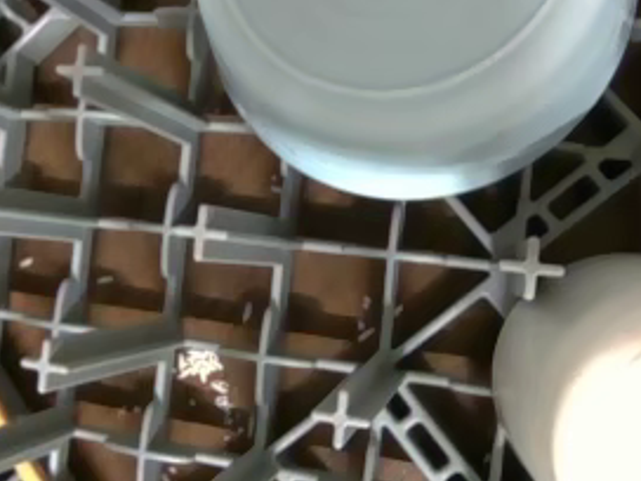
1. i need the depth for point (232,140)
268 millimeters
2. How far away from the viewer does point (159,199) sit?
275 millimeters
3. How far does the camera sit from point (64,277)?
284 millimeters
